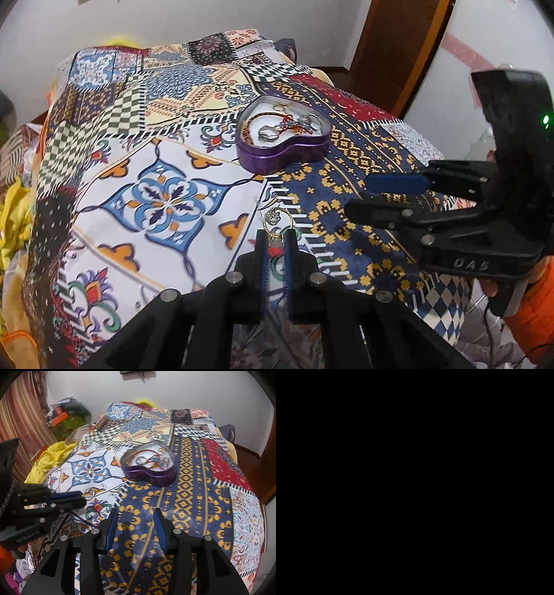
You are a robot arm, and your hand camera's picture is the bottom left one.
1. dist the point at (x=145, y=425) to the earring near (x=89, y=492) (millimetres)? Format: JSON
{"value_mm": 269}
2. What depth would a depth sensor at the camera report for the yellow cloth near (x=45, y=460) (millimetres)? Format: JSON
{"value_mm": 469}
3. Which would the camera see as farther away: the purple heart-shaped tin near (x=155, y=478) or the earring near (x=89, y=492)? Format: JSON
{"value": "earring"}
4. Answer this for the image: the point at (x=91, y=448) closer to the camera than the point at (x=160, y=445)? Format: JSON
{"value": false}
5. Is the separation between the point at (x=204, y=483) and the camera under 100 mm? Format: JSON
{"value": false}
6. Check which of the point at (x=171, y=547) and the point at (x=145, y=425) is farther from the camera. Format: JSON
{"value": "point at (x=145, y=425)"}
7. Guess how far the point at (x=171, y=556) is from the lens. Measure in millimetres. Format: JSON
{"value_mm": 102}
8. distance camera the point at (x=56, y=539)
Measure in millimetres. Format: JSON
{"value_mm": 121}
